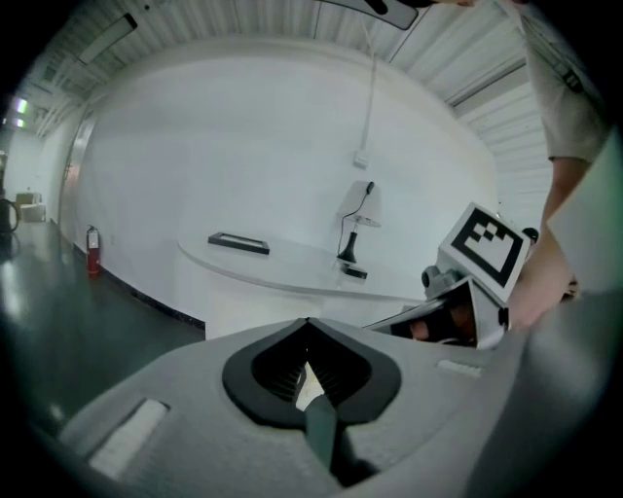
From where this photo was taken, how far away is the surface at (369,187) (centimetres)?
56.5 cm.
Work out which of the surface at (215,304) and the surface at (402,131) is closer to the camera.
The surface at (215,304).
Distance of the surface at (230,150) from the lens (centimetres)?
70.9 cm.
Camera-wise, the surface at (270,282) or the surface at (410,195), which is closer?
The surface at (270,282).
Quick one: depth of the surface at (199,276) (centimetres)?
77.8 cm.
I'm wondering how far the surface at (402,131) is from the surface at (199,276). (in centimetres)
170.2 cm.
